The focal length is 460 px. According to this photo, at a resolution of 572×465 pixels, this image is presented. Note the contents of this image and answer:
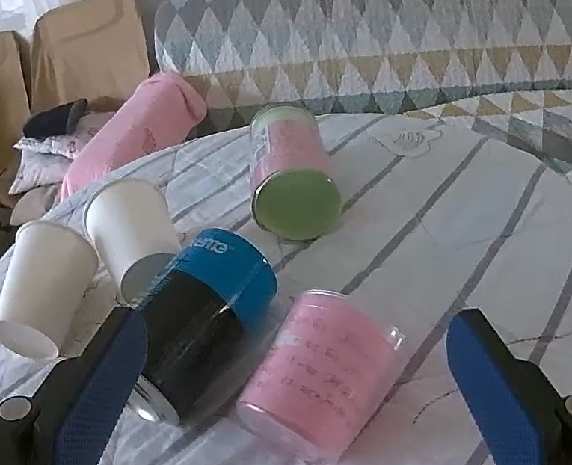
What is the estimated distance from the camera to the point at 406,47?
4.062ft

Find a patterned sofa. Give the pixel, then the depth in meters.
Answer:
(401,57), 1.251 meters

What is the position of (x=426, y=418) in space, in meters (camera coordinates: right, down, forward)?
(0.070, 0.095, 0.213)

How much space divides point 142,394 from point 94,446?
0.467ft

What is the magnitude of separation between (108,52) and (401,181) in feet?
4.52

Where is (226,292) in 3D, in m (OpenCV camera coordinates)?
(-0.033, 0.033, 0.253)

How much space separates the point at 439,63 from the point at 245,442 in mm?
1275

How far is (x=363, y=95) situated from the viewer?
1307 millimetres

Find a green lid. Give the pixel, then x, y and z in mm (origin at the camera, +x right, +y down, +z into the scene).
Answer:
(299, 205), at (10, -19, 333)

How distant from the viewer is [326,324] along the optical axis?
20.7cm

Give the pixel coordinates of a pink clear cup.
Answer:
(326, 371)

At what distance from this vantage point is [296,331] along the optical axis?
8.29 inches

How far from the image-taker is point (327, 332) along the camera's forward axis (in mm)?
204

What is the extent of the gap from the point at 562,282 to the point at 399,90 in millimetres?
1136

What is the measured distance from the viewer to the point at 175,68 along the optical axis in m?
1.33

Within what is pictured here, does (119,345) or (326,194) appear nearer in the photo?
(119,345)

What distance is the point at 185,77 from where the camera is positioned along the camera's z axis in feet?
4.39

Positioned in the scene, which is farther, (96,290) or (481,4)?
(481,4)

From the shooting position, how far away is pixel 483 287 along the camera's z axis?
0.899 feet
